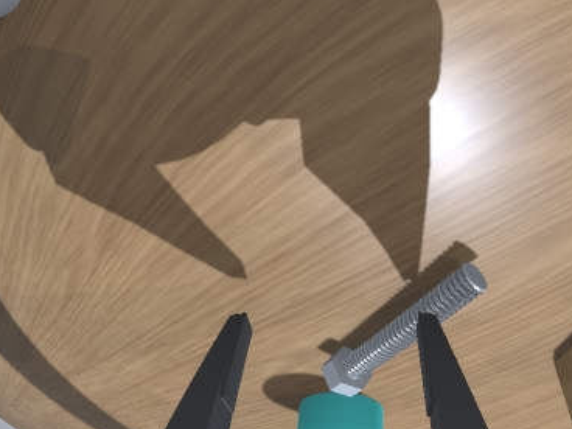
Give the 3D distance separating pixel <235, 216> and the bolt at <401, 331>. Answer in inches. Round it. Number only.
2
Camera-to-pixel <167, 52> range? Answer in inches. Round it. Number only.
3
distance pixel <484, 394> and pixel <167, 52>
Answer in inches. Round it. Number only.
7
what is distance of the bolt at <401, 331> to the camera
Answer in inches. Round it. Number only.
4
